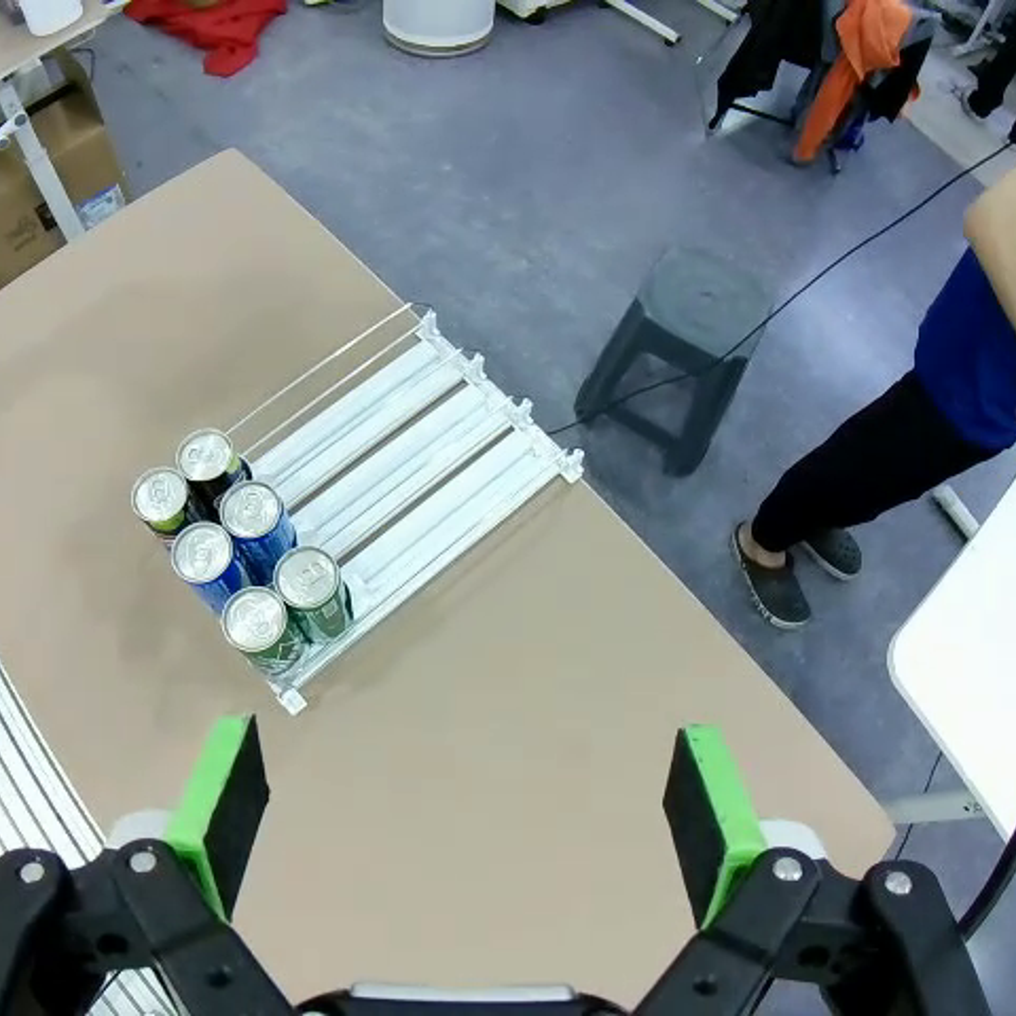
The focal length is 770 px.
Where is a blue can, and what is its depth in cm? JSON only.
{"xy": [255, 517], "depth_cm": 61.0}
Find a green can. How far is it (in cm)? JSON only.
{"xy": [307, 581], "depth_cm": 59.2}
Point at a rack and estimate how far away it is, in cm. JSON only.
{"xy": [396, 475], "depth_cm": 77.7}
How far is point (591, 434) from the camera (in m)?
1.809
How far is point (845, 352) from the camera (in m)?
1.946
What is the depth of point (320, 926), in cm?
61.9
